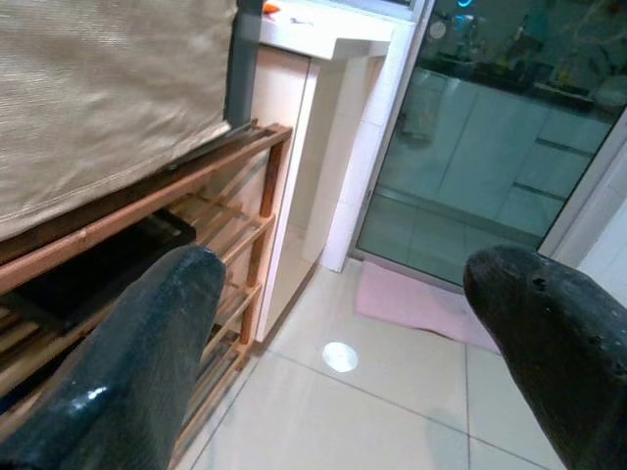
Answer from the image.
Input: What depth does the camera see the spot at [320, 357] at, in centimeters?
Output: 105.0
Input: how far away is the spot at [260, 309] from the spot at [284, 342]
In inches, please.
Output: 7.5
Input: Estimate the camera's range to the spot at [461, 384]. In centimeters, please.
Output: 106.7
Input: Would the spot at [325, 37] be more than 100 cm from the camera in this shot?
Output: no
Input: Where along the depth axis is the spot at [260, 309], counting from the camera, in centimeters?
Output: 92.7
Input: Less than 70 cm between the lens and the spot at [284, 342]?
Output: no
